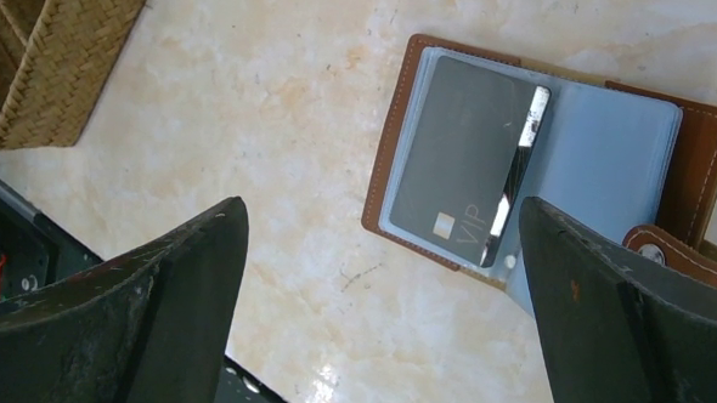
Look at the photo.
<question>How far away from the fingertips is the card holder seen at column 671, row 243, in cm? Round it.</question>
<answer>roughly 9 centimeters</answer>
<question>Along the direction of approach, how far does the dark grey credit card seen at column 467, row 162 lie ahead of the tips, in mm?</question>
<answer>roughly 64 millimeters</answer>
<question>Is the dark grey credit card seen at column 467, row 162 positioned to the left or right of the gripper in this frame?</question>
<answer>right</answer>
